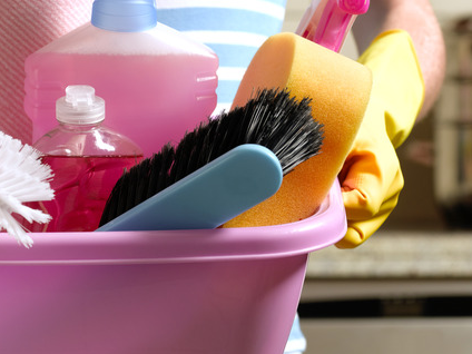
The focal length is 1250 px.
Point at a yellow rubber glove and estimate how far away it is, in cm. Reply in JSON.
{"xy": [381, 135], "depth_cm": 98.8}
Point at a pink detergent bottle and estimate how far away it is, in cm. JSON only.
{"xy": [127, 61], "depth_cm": 87.5}
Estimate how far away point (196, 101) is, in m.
0.88
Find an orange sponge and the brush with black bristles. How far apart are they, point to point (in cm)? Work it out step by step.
Orange sponge: at (328, 108), depth ≈ 83.2 cm
Brush with black bristles: at (216, 167), depth ≈ 76.0 cm
Difference across the image ≈ 9.0 cm
Depth difference = 83.2 - 76.0 = 7.2 cm
Distance = √(difference across the image² + depth difference²) = √(9.0² + 7.2²) = 11.5 cm
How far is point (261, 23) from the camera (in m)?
1.29
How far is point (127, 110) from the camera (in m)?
0.88
